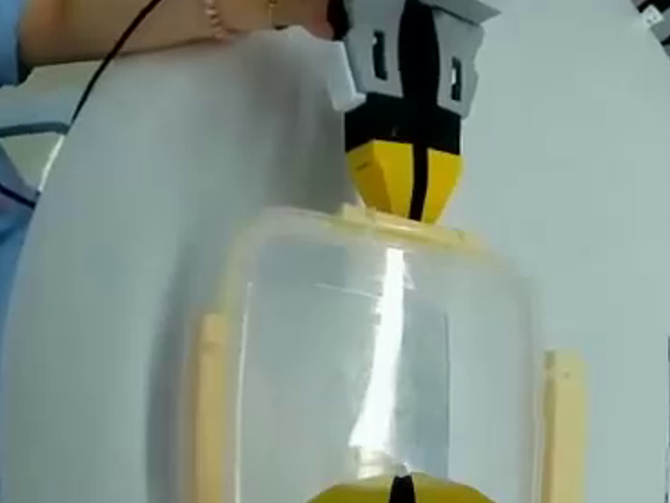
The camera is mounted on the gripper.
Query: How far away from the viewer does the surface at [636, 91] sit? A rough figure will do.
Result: Close to 499 millimetres.
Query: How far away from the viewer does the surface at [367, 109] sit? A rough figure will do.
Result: Close to 155 millimetres.
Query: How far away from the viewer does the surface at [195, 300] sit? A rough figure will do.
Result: Close to 192 millimetres.
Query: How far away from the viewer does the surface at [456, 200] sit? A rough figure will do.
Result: Close to 260 millimetres.
